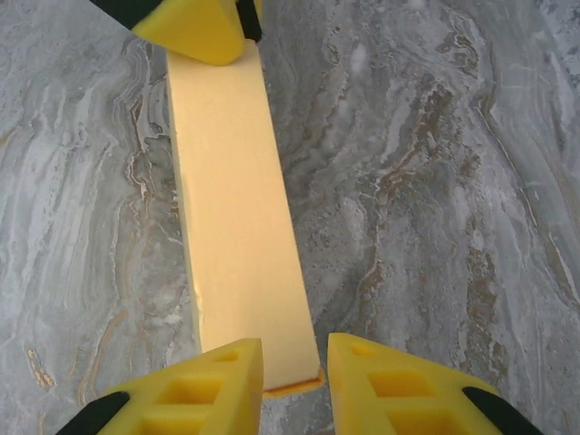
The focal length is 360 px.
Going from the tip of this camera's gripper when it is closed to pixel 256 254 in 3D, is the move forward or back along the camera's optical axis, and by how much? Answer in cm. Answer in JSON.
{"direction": "forward", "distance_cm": 4.0}

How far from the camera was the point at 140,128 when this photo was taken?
0.243 meters

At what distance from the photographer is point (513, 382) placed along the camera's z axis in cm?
26.1

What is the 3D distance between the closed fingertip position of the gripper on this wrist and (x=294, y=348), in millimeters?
36

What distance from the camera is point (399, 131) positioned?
0.303 m

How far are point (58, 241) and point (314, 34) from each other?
257mm

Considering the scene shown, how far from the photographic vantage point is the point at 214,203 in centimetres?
13.5

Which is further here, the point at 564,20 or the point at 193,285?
the point at 564,20

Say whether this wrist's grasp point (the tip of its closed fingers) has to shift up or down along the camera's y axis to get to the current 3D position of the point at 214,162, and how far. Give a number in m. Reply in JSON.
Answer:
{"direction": "up", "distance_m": 0.057}

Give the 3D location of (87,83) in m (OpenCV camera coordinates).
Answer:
(-0.141, -0.093, 0.242)

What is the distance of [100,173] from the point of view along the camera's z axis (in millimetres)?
227

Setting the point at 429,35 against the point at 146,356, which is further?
the point at 429,35

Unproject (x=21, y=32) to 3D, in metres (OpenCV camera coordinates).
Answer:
(-0.184, -0.127, 0.240)

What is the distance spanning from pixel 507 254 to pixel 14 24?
1.340ft

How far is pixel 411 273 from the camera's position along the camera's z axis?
0.872 feet

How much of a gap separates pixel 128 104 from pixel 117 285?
4.90 inches

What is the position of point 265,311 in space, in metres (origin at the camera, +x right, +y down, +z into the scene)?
(-0.009, 0.034, 0.128)

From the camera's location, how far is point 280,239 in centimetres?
13.7

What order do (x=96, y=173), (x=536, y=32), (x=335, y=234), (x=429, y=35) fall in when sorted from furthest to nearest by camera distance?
(x=536, y=32) → (x=429, y=35) → (x=335, y=234) → (x=96, y=173)

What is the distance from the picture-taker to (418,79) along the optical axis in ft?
1.072

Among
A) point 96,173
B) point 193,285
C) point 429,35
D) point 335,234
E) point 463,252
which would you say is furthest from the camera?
point 429,35

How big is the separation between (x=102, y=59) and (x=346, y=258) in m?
0.225

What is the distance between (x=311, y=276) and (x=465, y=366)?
0.132 metres

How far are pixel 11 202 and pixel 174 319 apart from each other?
11.9 cm

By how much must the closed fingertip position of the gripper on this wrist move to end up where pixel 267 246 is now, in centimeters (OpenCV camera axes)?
(-1.0, -2.5, 4.2)

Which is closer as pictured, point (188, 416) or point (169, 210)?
point (188, 416)

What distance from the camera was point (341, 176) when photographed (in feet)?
0.899
